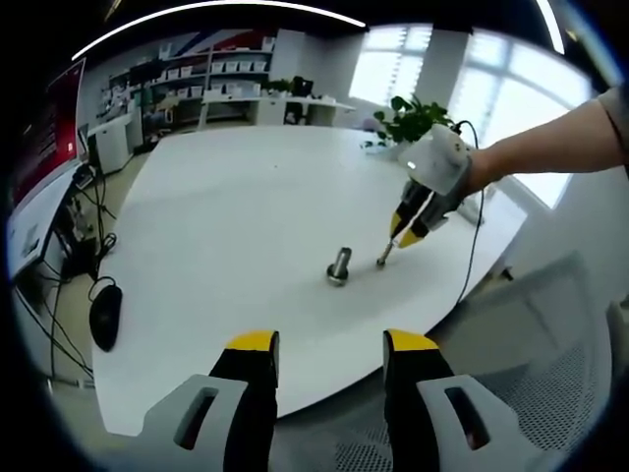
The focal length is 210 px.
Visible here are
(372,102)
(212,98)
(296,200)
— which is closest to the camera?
(296,200)

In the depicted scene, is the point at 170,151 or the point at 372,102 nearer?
the point at 170,151

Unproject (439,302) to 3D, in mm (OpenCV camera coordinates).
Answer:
(210, 117, 339)

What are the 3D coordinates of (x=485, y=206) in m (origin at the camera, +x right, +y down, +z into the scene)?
(0.783, -0.163, 0.815)

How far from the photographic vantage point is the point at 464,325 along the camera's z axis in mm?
306

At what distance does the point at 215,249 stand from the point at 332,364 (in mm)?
267

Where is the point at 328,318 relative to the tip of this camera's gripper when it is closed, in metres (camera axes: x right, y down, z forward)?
(0.004, 0.061, 0.160)

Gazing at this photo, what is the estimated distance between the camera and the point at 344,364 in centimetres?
23.6

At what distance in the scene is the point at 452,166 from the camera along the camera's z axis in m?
0.178

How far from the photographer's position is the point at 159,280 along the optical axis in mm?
254

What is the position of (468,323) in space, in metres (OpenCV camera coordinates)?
(0.269, 0.159, 0.311)

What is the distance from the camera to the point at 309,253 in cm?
37.0

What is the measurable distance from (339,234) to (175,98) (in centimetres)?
576.0

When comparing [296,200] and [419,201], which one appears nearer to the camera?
[419,201]

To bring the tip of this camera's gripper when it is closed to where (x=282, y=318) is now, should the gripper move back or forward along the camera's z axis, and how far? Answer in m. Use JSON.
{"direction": "forward", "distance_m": 0.145}

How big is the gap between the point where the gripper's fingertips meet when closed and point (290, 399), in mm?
157

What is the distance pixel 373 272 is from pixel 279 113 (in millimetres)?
3044

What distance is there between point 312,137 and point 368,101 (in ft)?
11.115

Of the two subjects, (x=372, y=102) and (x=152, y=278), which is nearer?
(x=152, y=278)

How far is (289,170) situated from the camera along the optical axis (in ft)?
1.971

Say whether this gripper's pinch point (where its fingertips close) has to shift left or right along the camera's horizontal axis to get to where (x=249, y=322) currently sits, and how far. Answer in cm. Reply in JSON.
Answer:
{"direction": "left", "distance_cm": 10.4}

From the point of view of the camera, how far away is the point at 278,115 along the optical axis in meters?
2.619

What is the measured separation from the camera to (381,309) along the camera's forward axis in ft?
1.018

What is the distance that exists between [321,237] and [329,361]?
23.5 cm

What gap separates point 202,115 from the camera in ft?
7.739

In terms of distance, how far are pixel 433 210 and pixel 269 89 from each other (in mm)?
3723

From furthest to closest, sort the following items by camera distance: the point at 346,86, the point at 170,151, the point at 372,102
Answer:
1. the point at 346,86
2. the point at 372,102
3. the point at 170,151
